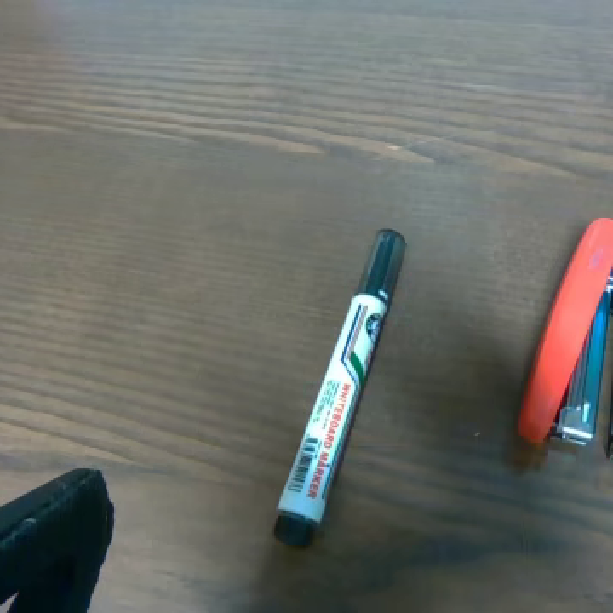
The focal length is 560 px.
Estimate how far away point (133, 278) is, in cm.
26.2
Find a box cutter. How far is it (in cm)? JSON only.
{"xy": [605, 290], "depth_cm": 22.3}
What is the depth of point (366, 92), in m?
0.329
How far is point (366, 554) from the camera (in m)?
0.192
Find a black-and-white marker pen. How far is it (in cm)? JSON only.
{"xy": [302, 503], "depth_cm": 18.7}
